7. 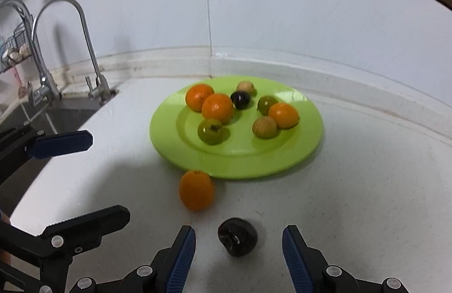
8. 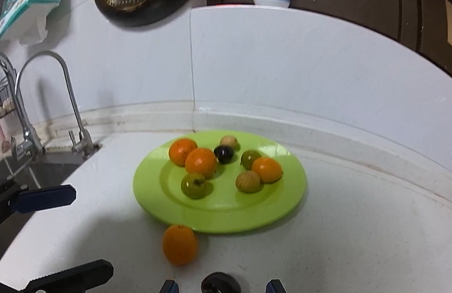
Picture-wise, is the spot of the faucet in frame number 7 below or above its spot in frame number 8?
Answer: above
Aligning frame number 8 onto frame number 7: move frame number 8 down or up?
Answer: up
